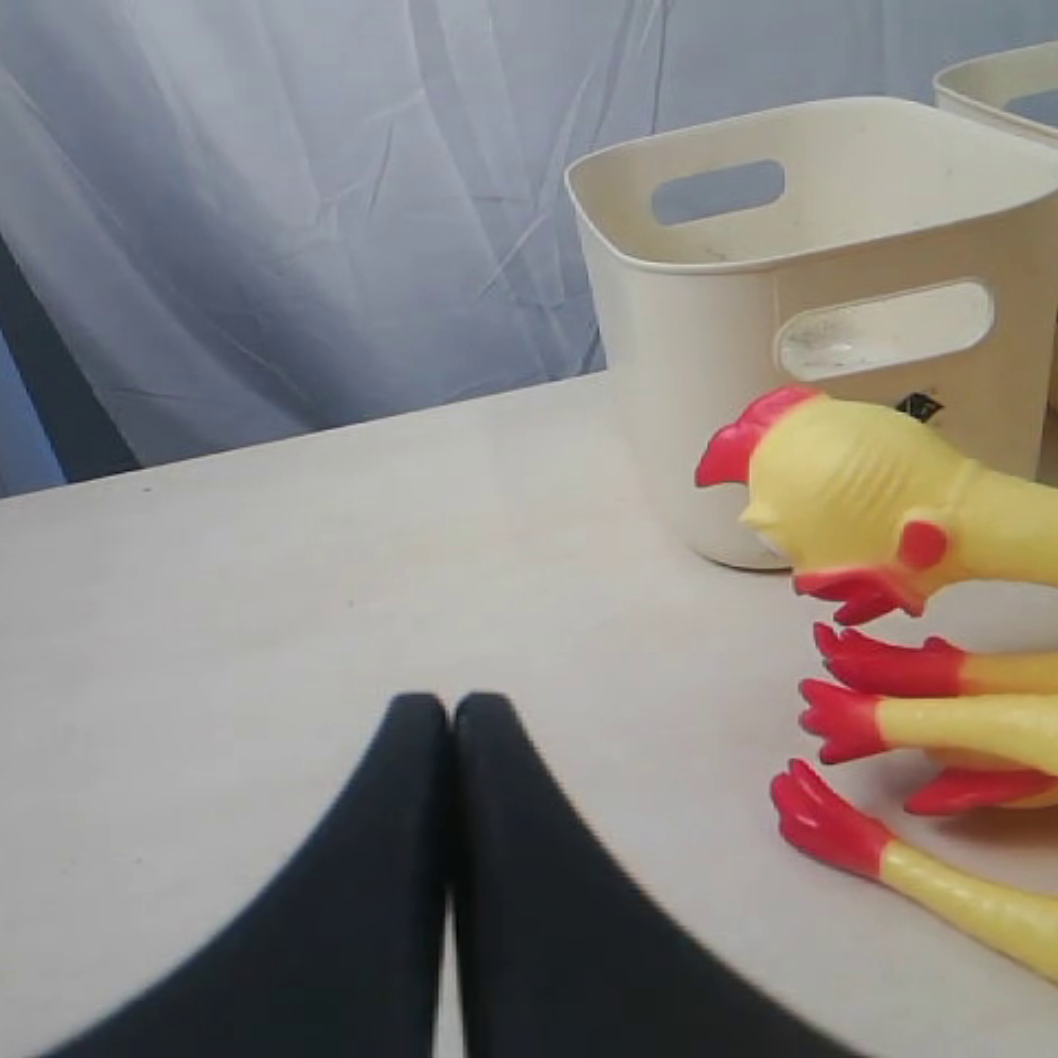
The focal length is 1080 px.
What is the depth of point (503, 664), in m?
0.455
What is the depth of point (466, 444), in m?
0.646
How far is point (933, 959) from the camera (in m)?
0.304
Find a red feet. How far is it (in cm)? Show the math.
Location: (821, 825)
Opposite edges: (808, 851), (846, 803)
Apparent size = √((846 - 808)² + (851 - 803)²) = 61 px
True size ≈ 1.9 cm
Depth = focal length · true size / apparent size = 1080 · 1.9 / 61 = 33.6 cm
